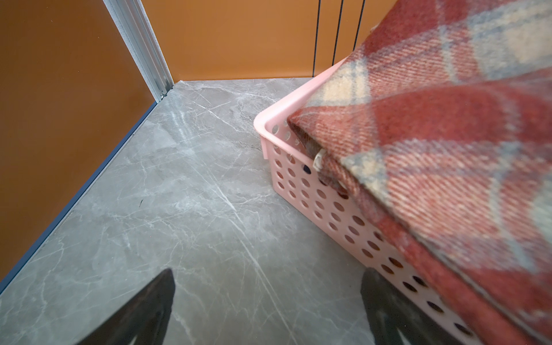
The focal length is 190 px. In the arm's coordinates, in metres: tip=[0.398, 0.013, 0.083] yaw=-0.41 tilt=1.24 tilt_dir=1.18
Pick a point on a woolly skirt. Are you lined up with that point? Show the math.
Woolly skirt: at (433, 149)
Going straight down, the gripper lands at: (273, 311)
Error right in the picture ≈ 0.065 m
Error up in the picture ≈ 0.025 m
Picture right, in the arm's axes = (cos(yaw), sin(yaw)) = (cos(-0.41), sin(-0.41)) = (0.917, -0.399)
Picture up, in the arm's axes = (-sin(yaw), cos(yaw)) = (0.399, 0.917)
Move = error right · picture right + error up · picture up = 0.065 · (0.917, -0.399) + 0.025 · (0.399, 0.917) = (0.070, -0.003) m
Goal = tip + move = (0.398, 0.013) + (0.070, -0.003) = (0.468, 0.010) m
Distance to move = √(0.070² + (-0.003)²) = 0.070 m
Lined up (within 0.02 m)? 0.070 ≥ 0.02, so no
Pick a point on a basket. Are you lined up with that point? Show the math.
Basket: at (277, 111)
Going straight down, the gripper lands at: (273, 311)
Error right in the picture ≈ 0.011 m
Error up in the picture ≈ 0.121 m
Picture right, in the arm's axes = (cos(yaw), sin(yaw)) = (cos(-0.41), sin(-0.41)) = (0.917, -0.399)
Picture up, in the arm's axes = (-sin(yaw), cos(yaw)) = (0.399, 0.917)
Move = error right · picture right + error up · picture up = 0.011 · (0.917, -0.399) + 0.121 · (0.399, 0.917) = (0.058, 0.107) m
Goal = tip + move = (0.398, 0.013) + (0.058, 0.107) = (0.456, 0.120) m
Distance to move = √(0.058² + 0.107²) = 0.122 m
Lined up (within 0.02 m)? 0.122 ≥ 0.02, so no
